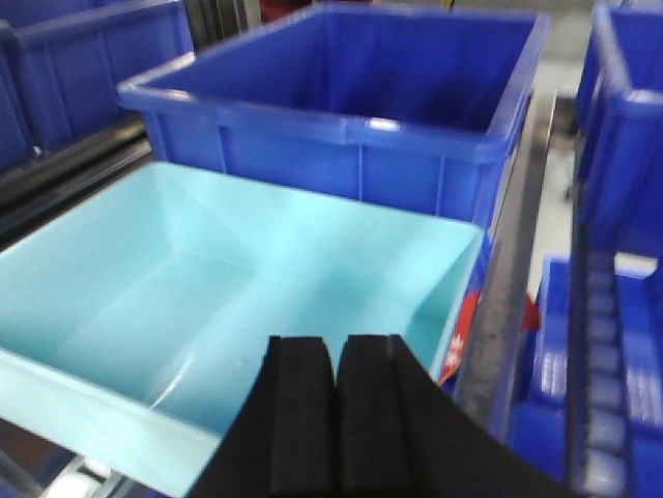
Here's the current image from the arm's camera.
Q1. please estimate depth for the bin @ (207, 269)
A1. about 19.9 in

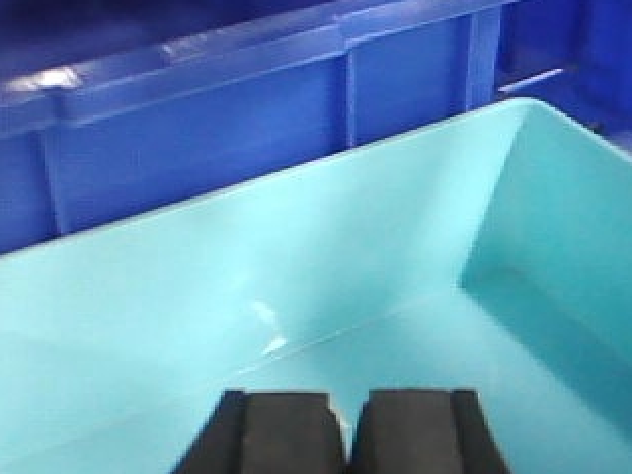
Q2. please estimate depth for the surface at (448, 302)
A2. about 20.3 in

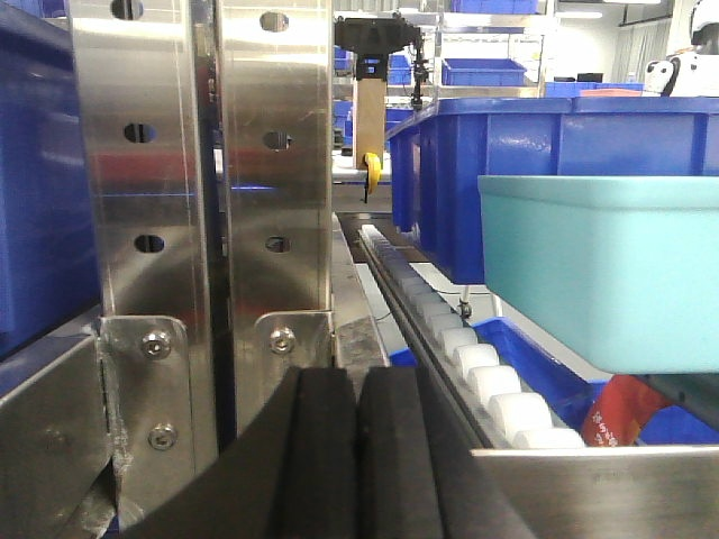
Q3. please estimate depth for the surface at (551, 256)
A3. about 13.9 in

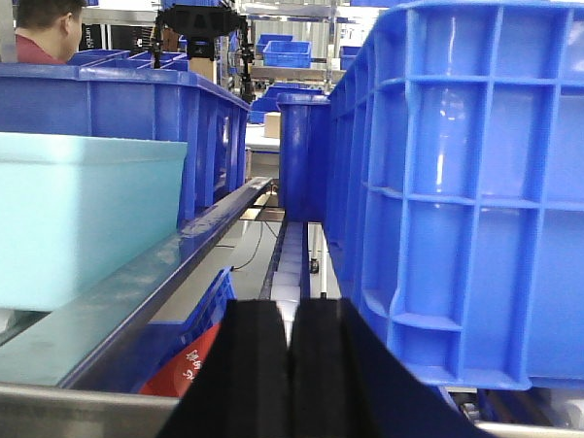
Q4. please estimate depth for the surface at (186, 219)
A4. about 20.7 in

